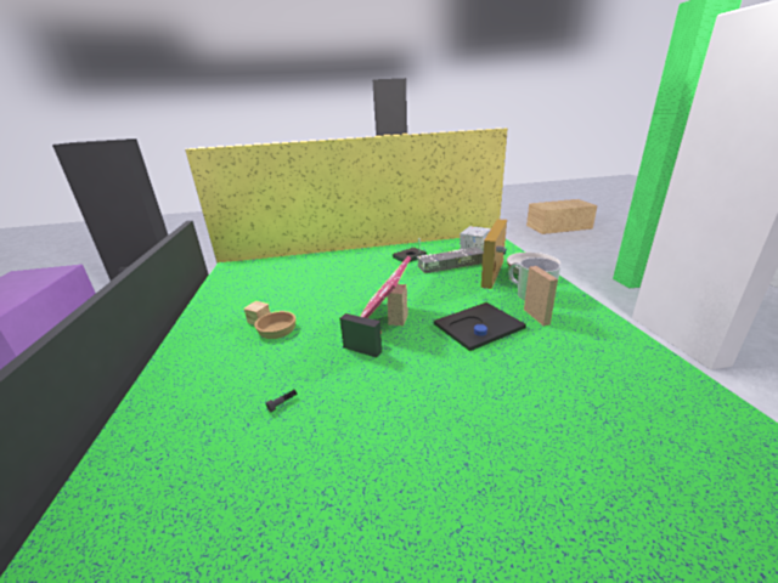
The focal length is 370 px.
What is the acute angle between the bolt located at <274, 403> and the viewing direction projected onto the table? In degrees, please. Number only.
48
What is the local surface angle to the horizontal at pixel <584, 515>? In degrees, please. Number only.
0
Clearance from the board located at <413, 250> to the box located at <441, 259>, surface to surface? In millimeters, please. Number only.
44
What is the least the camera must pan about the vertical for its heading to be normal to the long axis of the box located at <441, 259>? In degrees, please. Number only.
17
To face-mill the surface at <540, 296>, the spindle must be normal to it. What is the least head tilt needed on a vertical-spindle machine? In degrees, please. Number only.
90
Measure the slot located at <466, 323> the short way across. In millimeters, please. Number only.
41
